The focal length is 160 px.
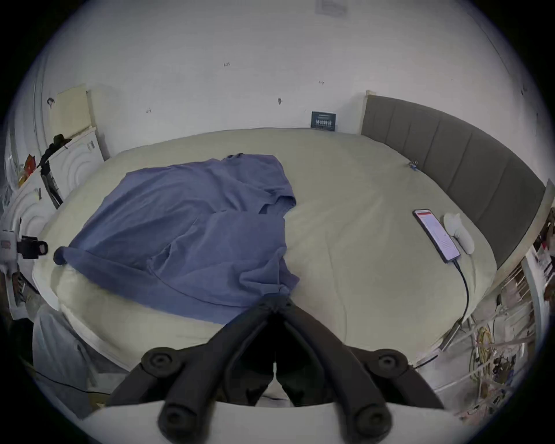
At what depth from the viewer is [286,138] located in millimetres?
734

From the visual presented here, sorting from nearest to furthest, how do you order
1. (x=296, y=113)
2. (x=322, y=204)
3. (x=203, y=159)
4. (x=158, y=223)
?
(x=158, y=223), (x=322, y=204), (x=203, y=159), (x=296, y=113)

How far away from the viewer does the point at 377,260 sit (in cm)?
23.9

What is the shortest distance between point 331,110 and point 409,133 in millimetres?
600

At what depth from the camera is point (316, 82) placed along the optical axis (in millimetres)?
795

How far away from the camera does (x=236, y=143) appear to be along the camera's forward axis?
66.7cm

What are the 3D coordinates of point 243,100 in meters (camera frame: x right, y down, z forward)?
(-0.219, -0.790, 0.866)

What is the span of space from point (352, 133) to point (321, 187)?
0.971 m

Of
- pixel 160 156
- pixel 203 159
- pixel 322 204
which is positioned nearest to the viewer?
pixel 322 204

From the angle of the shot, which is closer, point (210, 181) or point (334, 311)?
point (334, 311)

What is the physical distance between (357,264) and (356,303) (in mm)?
66

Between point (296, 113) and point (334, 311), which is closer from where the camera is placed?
point (334, 311)

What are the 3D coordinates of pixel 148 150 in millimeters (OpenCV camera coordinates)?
(-834, -464, 778)

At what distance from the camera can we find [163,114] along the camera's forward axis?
2.720 ft

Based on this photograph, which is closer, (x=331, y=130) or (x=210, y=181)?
(x=210, y=181)

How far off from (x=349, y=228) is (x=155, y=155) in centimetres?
91.7

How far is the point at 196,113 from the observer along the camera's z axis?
0.878m

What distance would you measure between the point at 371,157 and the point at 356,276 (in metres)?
0.532

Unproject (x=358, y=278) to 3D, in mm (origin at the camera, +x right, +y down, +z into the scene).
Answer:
(123, 84, 220)

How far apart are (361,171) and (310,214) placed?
281 millimetres

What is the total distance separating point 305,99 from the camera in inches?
34.62

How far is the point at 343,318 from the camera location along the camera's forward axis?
0.590 ft

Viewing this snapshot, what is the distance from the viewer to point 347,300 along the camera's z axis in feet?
0.645
